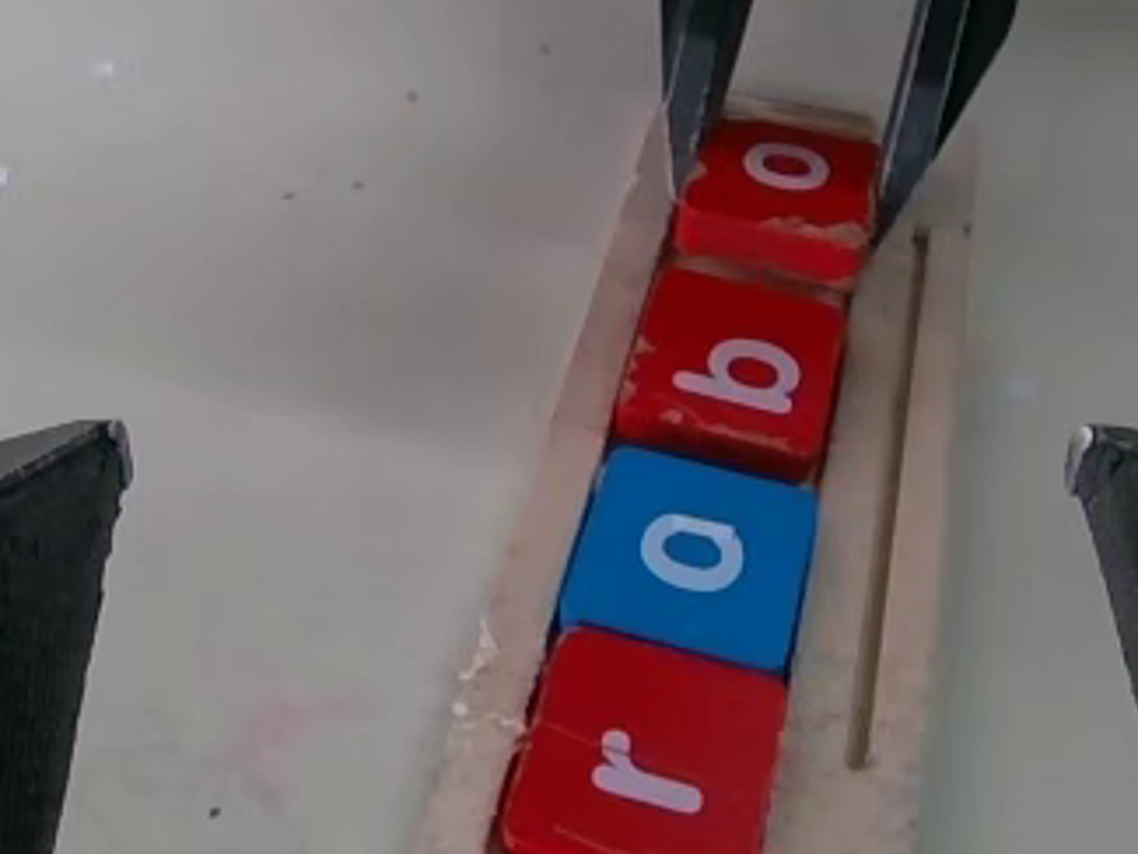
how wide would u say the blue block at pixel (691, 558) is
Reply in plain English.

I'd estimate 3.1 centimetres.

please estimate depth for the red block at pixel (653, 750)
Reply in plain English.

It's roughly 16.8 centimetres from the lens.

